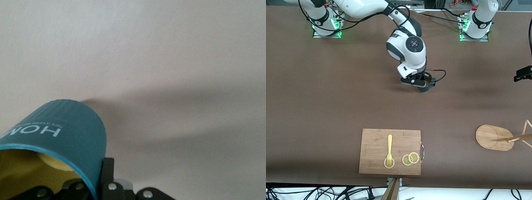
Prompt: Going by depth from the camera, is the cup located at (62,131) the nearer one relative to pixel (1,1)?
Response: yes

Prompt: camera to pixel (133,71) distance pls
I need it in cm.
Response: 24.4cm

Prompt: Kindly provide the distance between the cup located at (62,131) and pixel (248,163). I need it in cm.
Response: 22.6cm

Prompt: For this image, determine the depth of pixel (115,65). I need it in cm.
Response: 24.4cm

